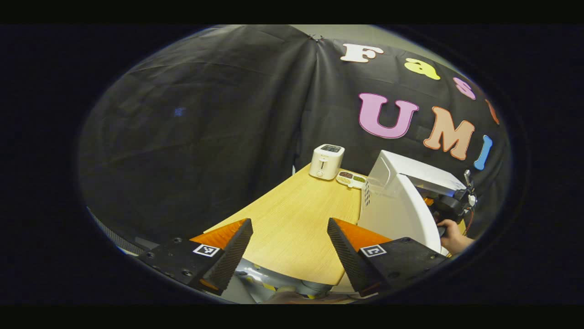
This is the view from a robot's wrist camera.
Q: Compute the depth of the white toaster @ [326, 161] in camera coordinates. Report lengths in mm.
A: 597
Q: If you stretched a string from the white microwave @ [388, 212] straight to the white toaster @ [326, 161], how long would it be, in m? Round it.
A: 0.38
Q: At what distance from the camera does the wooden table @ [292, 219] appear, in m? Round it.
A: 0.38
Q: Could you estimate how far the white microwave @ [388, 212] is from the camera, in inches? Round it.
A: 9
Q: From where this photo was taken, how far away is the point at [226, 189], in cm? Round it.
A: 58
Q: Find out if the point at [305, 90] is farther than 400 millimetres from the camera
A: yes
